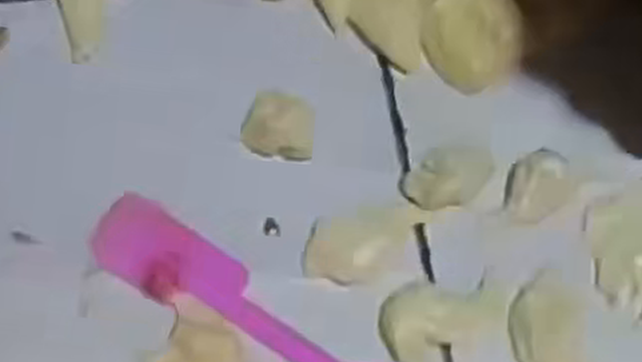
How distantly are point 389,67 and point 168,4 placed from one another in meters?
0.144

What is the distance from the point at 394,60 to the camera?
1.942 feet

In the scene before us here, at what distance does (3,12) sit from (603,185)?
37.6 cm

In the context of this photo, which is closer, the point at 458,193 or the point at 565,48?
the point at 458,193

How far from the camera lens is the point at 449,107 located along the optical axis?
0.581 meters

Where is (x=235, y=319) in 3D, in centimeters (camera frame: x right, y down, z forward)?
(-4.7, 7.5, 51.4)

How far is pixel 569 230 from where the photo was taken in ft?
1.819

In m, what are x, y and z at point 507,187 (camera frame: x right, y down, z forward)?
(0.107, 0.004, 0.561)

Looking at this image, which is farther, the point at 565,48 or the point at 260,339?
the point at 565,48

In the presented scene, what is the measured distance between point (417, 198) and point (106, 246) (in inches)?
7.11

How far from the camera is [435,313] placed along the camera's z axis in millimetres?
521

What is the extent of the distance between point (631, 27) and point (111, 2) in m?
0.324

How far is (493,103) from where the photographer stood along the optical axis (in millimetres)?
582

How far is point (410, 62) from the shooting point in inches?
23.22

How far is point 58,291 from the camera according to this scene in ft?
1.699

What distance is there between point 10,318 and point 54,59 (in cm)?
16.2

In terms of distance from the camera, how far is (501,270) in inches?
21.27

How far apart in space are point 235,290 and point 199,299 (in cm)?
2.1

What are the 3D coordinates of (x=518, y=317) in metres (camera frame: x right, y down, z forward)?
(0.107, 0.074, 0.531)

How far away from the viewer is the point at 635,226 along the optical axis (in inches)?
21.70
